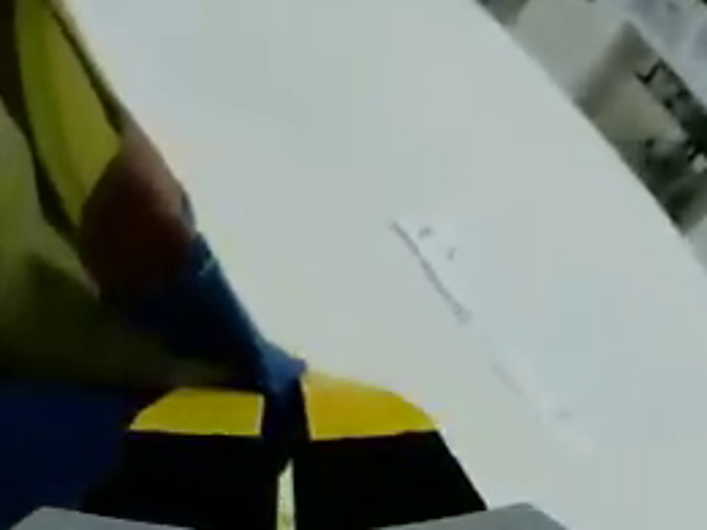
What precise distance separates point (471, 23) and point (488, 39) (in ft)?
0.15

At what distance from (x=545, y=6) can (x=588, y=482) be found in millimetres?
2109

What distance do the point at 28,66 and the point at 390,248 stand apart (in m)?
0.42

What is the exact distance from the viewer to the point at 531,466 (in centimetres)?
47.9

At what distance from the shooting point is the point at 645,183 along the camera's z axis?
119.92 inches

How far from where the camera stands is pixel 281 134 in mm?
546

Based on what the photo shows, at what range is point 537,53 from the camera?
7.284 ft

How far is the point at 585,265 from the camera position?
0.70 m

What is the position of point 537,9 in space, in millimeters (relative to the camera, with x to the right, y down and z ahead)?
(788, -1007, 2132)

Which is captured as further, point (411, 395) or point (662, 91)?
point (662, 91)

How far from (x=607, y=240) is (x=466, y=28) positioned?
0.45 meters

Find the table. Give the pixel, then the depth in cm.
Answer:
(322,66), 64.7 cm

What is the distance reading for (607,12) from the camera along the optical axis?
197.5cm

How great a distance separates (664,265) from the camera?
83.2 centimetres

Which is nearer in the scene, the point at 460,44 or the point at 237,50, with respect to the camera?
the point at 237,50

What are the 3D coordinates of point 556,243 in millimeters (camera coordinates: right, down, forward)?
(252, -17, 691)

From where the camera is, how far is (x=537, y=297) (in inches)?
24.03

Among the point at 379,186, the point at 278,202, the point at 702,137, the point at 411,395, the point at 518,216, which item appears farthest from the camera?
the point at 702,137
